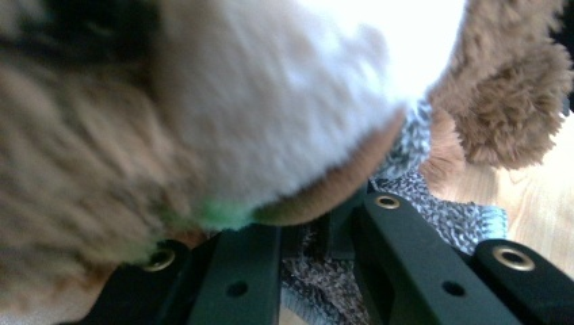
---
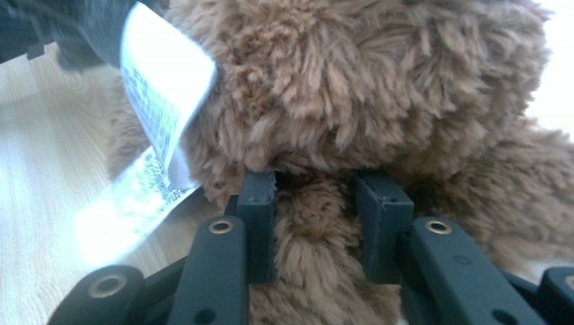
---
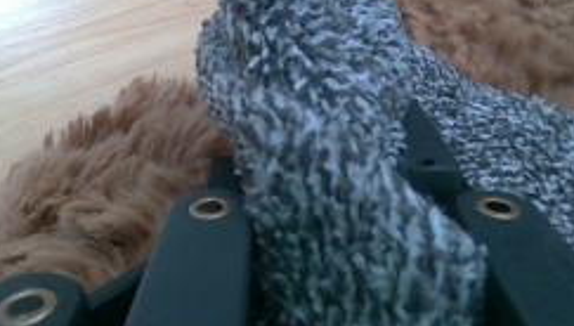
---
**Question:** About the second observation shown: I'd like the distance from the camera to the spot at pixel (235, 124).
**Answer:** ~8 cm.

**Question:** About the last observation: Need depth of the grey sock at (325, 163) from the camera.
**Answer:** ~7 cm.

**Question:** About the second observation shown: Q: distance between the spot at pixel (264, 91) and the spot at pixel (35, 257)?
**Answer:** ~19 cm.

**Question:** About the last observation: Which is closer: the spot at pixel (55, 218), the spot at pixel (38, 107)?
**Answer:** The spot at pixel (55, 218).

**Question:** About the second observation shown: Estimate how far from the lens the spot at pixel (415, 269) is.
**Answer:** ~7 cm.

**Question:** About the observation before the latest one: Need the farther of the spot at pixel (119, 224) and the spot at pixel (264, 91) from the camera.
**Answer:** The spot at pixel (119, 224).

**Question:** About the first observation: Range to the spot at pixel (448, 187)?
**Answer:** ~18 cm.

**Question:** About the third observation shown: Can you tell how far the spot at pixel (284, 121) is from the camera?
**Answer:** ~8 cm.

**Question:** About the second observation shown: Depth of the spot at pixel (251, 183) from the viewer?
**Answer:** ~8 cm.

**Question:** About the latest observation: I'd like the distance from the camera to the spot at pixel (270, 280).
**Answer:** ~7 cm.

